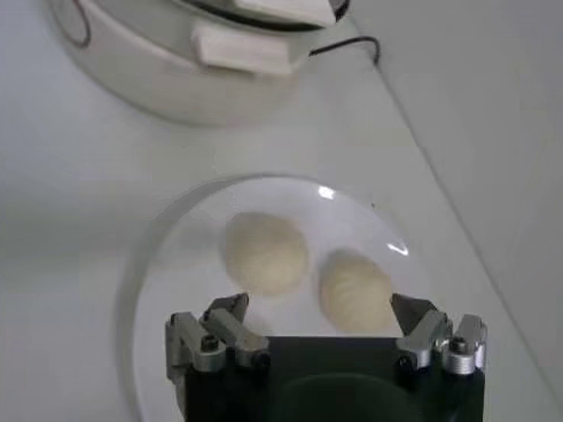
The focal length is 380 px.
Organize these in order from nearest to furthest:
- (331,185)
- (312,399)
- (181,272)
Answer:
(312,399), (181,272), (331,185)

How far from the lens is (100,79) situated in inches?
15.32

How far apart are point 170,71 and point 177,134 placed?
0.078 m

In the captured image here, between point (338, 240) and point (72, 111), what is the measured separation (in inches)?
11.79

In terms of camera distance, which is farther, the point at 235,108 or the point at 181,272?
the point at 235,108

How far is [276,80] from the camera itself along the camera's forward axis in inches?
15.35

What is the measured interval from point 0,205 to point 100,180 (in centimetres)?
7.6

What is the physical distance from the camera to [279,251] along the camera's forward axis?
38.3 centimetres

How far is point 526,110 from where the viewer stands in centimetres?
43.5

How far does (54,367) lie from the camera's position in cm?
27.8

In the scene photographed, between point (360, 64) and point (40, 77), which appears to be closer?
point (40, 77)

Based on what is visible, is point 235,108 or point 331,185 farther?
point 331,185

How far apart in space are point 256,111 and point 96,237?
8.32 inches

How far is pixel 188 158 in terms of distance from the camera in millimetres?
401

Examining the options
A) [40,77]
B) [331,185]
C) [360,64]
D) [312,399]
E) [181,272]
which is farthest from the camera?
[360,64]

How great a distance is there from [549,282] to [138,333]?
17.82 inches

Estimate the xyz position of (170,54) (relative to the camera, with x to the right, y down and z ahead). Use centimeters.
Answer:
(-9.6, -13.6, 33.1)

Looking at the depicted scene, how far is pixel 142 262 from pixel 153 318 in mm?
53

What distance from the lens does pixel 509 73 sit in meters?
0.449

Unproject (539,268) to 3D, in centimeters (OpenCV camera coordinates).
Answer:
(31.6, 7.1, 43.8)

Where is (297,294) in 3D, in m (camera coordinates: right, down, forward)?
(0.017, 0.083, 0.373)

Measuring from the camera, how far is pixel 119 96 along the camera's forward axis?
0.401 meters

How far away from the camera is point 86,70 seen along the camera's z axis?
0.392 metres
